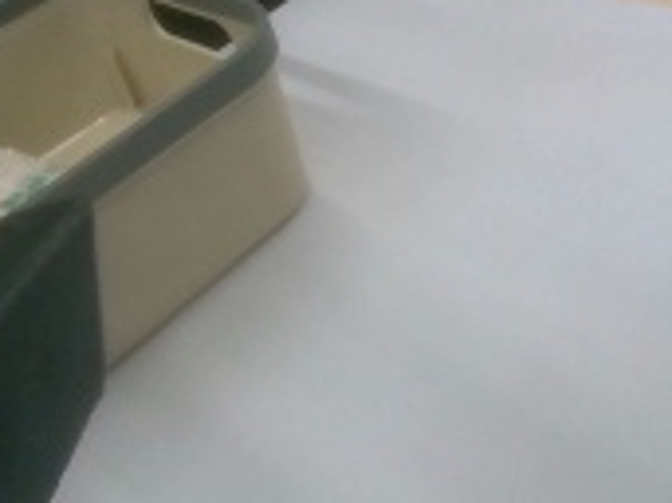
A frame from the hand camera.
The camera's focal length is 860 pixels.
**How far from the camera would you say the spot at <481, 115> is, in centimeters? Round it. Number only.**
40

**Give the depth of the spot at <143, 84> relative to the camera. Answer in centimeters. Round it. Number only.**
48

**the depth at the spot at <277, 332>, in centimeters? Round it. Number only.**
34

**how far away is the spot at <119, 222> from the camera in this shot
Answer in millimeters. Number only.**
320

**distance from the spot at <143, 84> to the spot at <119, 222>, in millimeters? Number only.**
183

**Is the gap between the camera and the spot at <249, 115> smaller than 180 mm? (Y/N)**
N.

